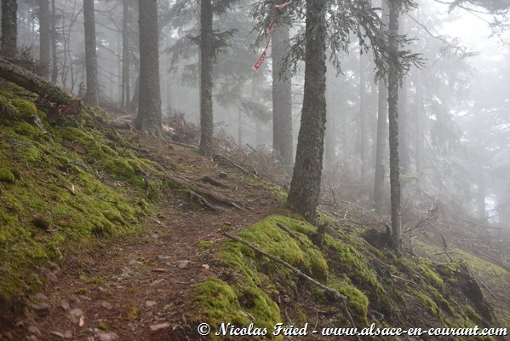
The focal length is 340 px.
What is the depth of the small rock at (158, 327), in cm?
266.2
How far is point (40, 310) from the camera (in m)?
2.49
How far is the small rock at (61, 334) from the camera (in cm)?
238.1
